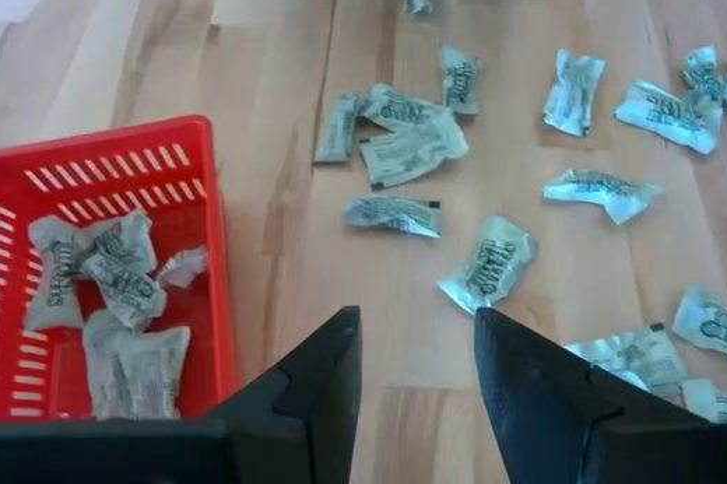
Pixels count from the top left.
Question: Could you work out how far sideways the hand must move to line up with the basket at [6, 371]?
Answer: Probably 6.7 in left.

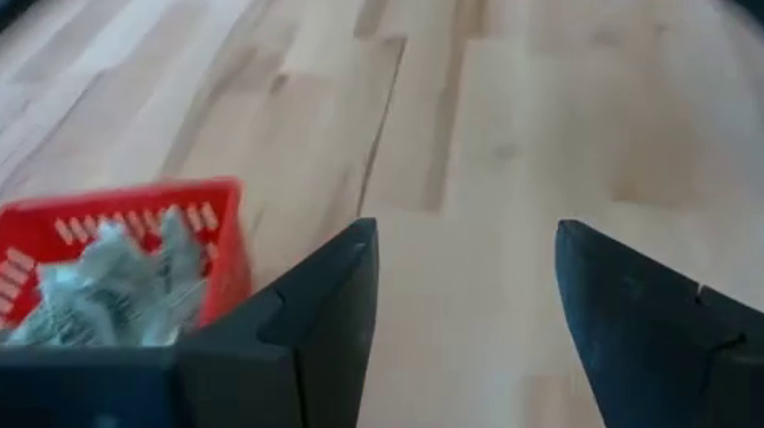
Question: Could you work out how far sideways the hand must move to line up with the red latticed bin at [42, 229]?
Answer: Probably 7.3 in left.

